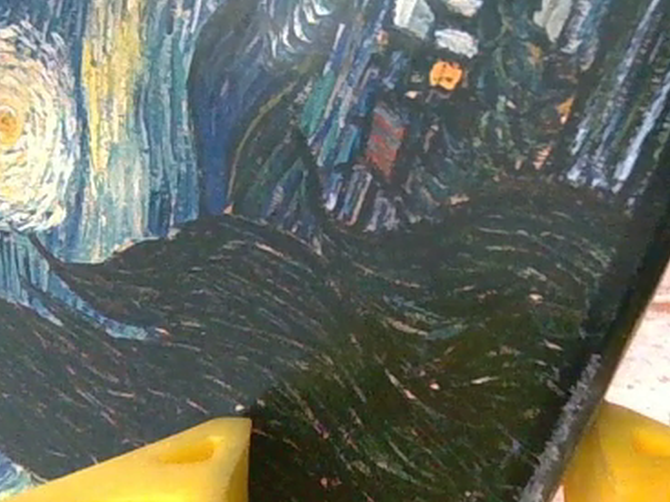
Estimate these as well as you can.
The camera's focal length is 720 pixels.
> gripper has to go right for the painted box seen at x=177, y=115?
no
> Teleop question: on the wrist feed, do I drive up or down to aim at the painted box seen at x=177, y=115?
up
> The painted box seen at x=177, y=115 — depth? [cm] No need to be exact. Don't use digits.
nine centimetres
